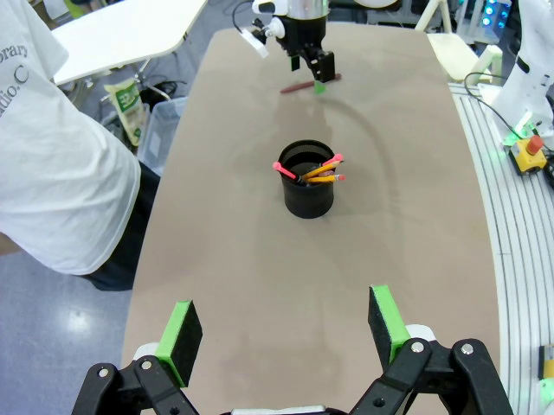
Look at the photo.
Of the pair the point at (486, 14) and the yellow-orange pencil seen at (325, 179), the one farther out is the point at (486, 14).
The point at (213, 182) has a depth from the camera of 56.0 centimeters.
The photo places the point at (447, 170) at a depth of 51.6 centimeters.
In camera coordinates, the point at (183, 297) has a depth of 47.2 centimeters.
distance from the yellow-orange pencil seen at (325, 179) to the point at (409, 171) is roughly 20.1 centimeters
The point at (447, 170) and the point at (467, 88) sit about 46.0 centimeters from each other.
